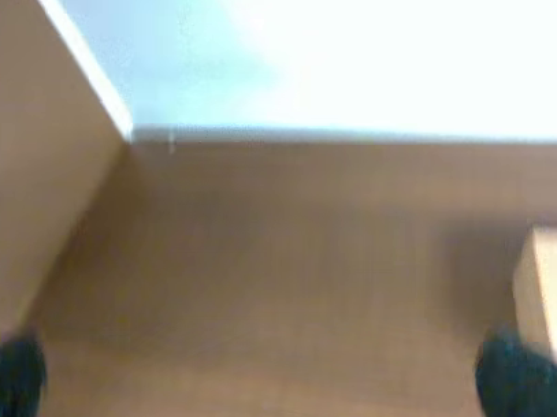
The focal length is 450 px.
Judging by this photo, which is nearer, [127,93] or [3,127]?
[3,127]

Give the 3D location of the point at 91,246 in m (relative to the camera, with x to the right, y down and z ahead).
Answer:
(-0.295, 0.060, 0.691)

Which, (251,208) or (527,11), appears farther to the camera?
(251,208)

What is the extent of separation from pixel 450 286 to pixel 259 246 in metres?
0.253

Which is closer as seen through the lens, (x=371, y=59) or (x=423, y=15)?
(x=423, y=15)

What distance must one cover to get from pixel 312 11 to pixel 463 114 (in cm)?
28.2

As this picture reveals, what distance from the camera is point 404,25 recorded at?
1.925 ft

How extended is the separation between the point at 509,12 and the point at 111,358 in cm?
66.4

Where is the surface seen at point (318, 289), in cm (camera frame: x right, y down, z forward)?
(5.0, 10.3, 57.3)

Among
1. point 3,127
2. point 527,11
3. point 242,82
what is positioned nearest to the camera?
point 527,11

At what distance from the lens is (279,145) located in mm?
739

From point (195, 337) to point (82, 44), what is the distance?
51.5 cm

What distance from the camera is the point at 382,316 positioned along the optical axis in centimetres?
53.5

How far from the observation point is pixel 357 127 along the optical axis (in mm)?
752

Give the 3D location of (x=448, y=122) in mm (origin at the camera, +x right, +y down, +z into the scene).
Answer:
(268, -136, 705)

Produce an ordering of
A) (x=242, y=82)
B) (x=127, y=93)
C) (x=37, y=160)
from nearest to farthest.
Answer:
1. (x=37, y=160)
2. (x=242, y=82)
3. (x=127, y=93)

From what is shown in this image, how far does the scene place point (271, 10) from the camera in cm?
60.6

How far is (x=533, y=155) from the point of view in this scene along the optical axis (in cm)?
62.6

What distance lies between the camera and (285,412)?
493 mm

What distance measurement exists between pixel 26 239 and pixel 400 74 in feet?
1.973

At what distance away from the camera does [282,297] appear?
575 mm

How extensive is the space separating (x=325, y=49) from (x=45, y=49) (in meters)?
0.425

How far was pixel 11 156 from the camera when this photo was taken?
0.612 m
